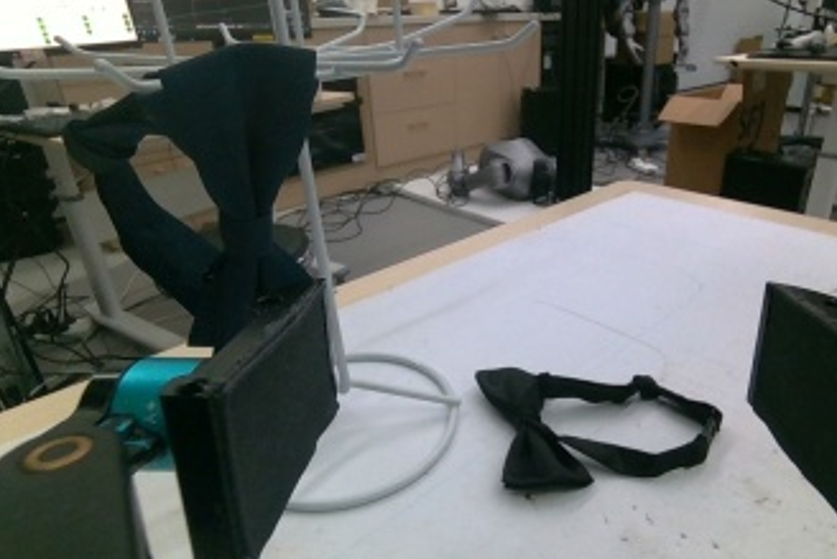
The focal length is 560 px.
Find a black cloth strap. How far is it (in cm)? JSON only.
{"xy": [542, 468], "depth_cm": 28.1}
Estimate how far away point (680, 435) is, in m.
0.318
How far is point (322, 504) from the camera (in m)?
0.274
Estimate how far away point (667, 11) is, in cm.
346.6
